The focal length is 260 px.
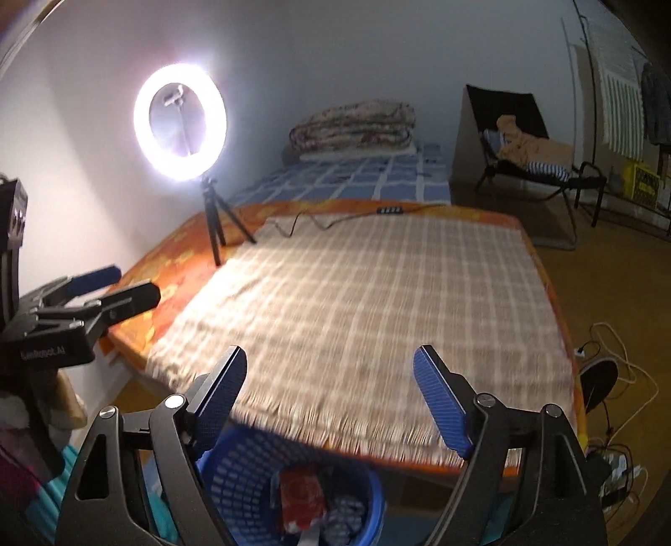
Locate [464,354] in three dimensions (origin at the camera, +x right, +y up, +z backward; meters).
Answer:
(0.169, -0.094, -0.284)

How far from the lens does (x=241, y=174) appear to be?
121.9cm

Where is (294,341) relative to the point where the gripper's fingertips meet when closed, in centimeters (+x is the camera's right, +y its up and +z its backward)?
(-5.1, -4.9, -22.1)

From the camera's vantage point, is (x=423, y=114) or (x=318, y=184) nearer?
(x=318, y=184)

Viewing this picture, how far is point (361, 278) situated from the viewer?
1.437ft

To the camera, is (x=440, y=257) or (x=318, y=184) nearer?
(x=440, y=257)

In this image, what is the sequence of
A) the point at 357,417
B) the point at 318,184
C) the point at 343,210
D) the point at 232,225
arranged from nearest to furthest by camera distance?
1. the point at 357,417
2. the point at 343,210
3. the point at 232,225
4. the point at 318,184

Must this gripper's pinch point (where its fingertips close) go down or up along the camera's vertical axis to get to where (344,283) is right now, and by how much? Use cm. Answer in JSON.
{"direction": "up", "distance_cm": 3.0}

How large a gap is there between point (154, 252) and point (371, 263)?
2.524 feet

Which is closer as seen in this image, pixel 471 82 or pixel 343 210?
pixel 343 210

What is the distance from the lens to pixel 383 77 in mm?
1350

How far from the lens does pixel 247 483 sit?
1.071 feet

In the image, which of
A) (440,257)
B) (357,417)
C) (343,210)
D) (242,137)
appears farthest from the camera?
(242,137)

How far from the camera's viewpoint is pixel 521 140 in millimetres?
975

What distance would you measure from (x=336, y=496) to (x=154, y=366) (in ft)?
1.343

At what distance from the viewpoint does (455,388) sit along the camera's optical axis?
0.261ft

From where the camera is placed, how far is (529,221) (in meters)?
1.099

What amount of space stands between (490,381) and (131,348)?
0.618m

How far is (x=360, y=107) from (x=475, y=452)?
145.5 centimetres

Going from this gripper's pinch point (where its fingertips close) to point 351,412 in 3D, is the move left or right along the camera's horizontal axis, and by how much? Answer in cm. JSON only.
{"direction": "right", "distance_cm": 2.3}

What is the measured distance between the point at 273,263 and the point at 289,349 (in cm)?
22.6

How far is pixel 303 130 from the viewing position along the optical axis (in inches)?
51.30

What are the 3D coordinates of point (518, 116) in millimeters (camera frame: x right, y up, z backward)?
(1172, 1009, -1036)

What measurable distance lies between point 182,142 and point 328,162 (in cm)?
104.0

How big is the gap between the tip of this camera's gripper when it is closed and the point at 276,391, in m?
0.204

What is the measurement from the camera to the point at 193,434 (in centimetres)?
6.4

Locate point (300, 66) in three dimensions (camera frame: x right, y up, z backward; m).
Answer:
(-0.217, 1.554, -1.413)
